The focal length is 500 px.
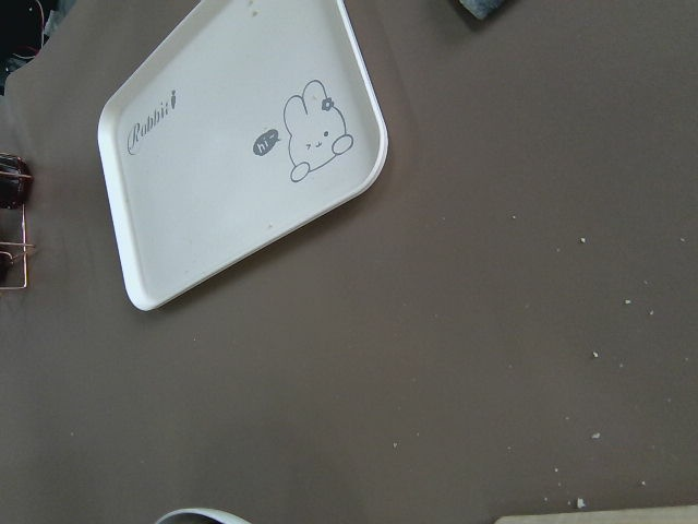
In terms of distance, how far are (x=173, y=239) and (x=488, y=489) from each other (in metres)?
0.328

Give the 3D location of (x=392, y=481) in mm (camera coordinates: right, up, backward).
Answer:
(26, -140, -319)

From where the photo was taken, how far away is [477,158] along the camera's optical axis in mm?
291

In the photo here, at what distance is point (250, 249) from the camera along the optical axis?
38.4 centimetres

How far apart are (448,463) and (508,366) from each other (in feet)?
0.232

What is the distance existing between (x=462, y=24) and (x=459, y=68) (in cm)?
2.6

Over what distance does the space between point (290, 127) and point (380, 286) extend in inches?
5.51

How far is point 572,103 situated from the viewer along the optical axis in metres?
0.262

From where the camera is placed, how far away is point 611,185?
0.820ft

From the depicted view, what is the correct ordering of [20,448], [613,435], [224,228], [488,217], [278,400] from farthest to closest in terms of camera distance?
[20,448]
[224,228]
[278,400]
[488,217]
[613,435]

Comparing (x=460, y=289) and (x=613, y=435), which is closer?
(x=613, y=435)

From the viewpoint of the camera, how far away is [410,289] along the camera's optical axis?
1.033 feet

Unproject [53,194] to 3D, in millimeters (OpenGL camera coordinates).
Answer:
(-355, 78, -602)

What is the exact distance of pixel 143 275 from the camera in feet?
1.583

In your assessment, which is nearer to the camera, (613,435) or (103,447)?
(613,435)

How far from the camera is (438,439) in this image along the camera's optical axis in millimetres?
301

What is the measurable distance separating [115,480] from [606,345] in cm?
48.5

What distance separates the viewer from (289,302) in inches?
14.76

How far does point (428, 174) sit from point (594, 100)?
0.098 meters

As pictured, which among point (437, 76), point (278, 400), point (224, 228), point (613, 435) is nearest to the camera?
point (613, 435)

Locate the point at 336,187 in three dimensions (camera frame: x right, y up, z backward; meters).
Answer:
(-0.010, 0.051, -0.348)

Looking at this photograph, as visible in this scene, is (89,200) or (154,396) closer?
(154,396)

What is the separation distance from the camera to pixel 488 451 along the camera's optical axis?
284 millimetres
